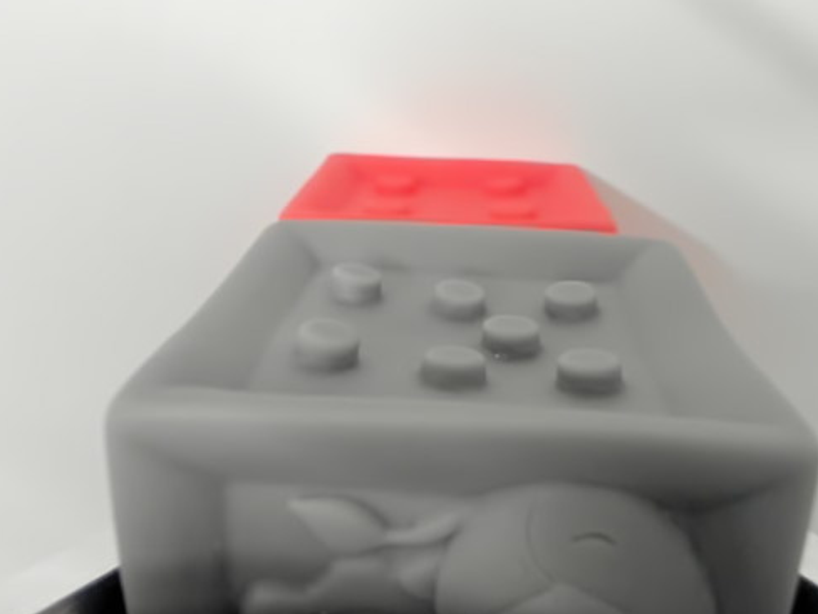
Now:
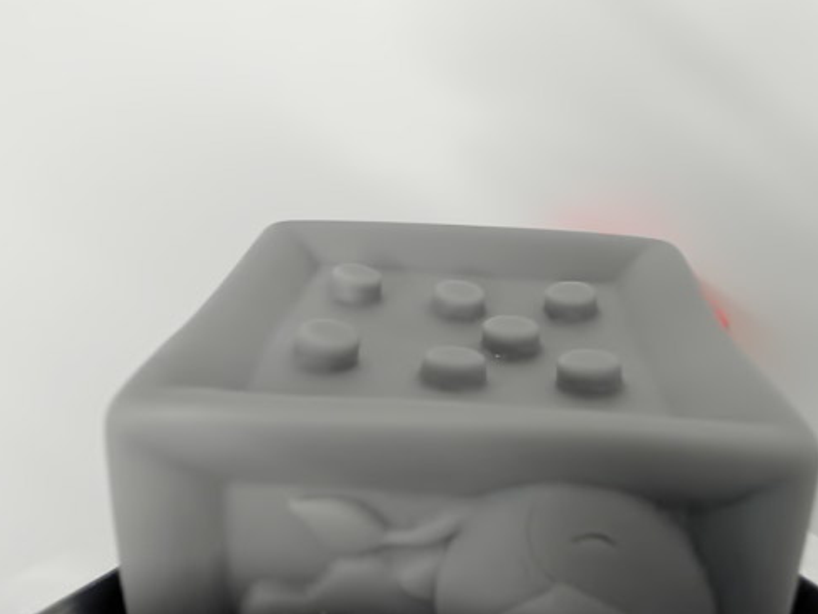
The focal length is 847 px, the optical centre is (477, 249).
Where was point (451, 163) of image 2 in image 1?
[186, 16]
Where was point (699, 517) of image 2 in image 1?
on the gripper
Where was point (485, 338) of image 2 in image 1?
moved
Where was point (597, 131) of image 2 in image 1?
out of view
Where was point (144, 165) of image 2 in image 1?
out of view
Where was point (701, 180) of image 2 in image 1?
[593, 20]
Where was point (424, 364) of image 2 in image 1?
moved
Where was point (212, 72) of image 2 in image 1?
out of view
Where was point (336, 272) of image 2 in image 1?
moved
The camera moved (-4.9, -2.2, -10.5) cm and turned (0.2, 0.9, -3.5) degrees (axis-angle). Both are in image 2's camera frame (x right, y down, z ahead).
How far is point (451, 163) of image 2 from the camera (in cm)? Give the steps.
Same point in image 1: (186, 16)
Lens distortion: small
Without the rotation = (186, 16) rotated by (-0.2, -0.9, 3.5) degrees = (186, 0)
Shift in x = 186 − 451 = -265 px
Pixels from centre = 186 − 477 = -291 px
Depth = (focal length × move right − pixels from centre × move ahead) / shift = (847 × (-4.9) − (-291) × (-10.5)) / (-265) = (-4150.3 − 3055.5) / (-265) = -7205.8 / (-265) = 27.2 cm
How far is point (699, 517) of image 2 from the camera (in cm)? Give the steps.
Same point in image 1: it moves with the camera, so can't triangulate
Depth by eye ≈ 7.1 cm
